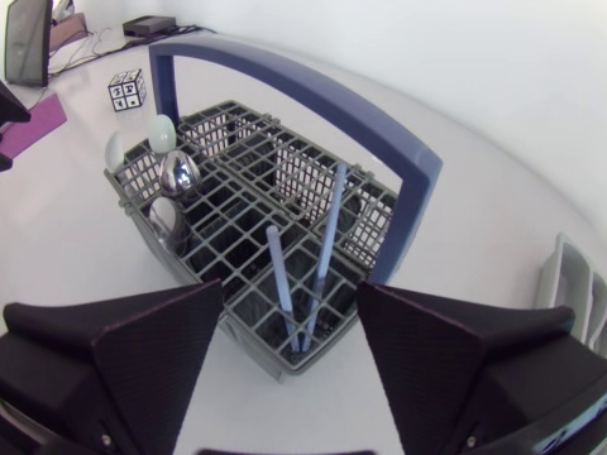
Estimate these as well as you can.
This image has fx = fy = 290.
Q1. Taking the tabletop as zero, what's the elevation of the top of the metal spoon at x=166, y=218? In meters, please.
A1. 0.151

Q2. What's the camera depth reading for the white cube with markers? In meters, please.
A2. 0.446

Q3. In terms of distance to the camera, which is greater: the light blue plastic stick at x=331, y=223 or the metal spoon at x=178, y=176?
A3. metal spoon

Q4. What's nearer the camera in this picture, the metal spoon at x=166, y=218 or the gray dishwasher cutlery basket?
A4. metal spoon

